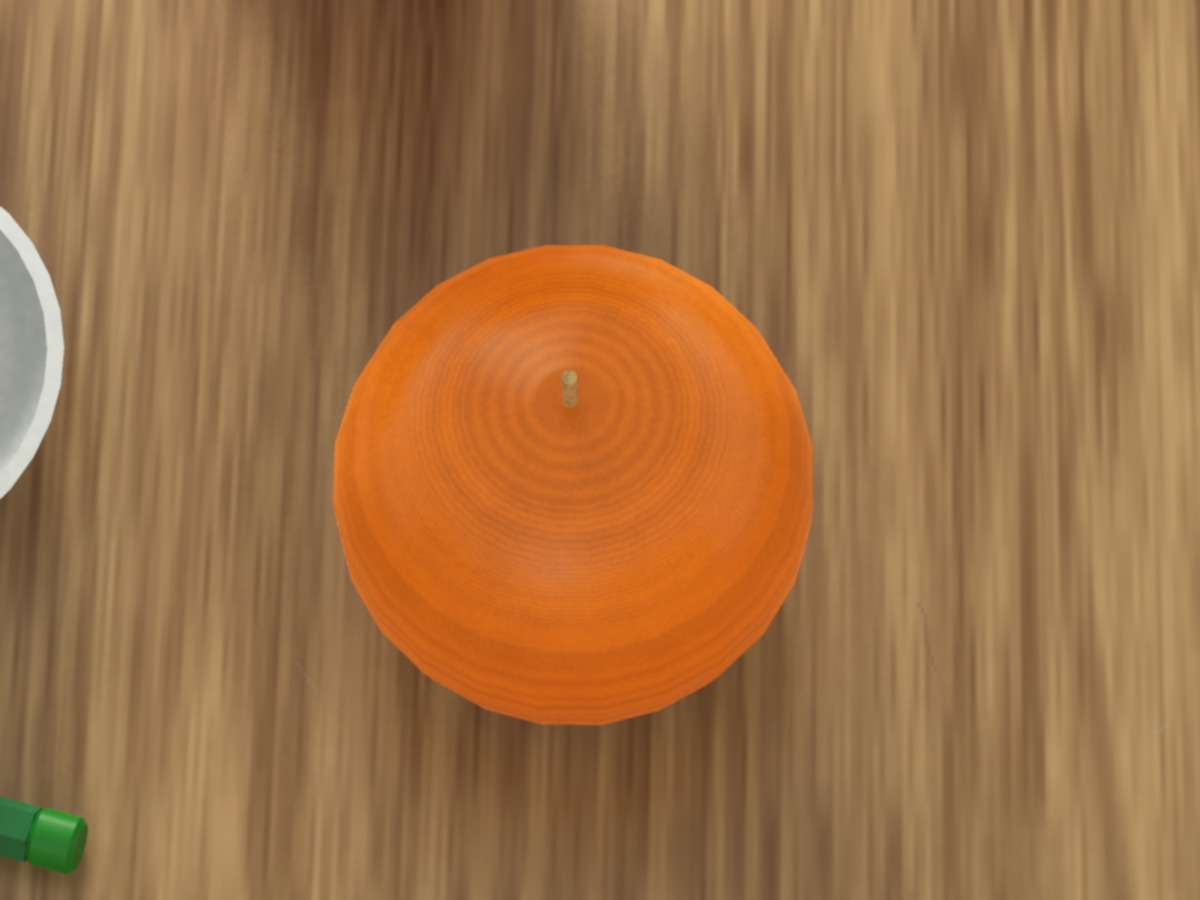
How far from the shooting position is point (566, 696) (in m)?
0.785

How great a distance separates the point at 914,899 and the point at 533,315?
0.129 m

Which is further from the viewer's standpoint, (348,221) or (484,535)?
(348,221)

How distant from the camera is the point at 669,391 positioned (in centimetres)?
77.3

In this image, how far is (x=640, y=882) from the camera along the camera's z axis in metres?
0.820

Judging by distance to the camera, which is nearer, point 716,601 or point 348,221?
point 716,601

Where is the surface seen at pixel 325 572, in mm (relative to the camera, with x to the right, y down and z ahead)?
(-50, 22, 842)

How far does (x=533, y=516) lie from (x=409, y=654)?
45 millimetres

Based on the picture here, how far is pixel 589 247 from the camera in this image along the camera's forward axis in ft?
2.632

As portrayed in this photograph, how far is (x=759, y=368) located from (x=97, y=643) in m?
0.138

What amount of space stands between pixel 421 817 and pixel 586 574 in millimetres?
78

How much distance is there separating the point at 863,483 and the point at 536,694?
9.4cm

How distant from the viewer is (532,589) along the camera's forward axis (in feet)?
2.523

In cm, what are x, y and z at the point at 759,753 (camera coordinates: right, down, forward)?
(2.9, 5.5, 82.8)

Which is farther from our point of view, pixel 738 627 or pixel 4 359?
pixel 4 359

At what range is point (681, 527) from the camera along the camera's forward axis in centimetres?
77.0

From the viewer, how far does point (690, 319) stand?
30.85 inches

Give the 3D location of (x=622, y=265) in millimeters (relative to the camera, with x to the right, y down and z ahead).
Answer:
(4, -32, 792)

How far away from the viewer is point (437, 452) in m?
0.773

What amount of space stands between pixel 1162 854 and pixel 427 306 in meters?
0.165

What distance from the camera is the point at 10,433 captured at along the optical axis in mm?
840
